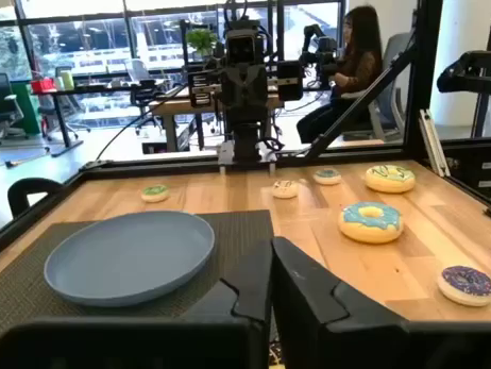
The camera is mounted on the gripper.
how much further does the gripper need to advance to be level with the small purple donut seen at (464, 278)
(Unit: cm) That'd be 20.0 centimeters.
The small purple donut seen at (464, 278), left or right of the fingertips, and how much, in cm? 21.5 centimeters right or so.
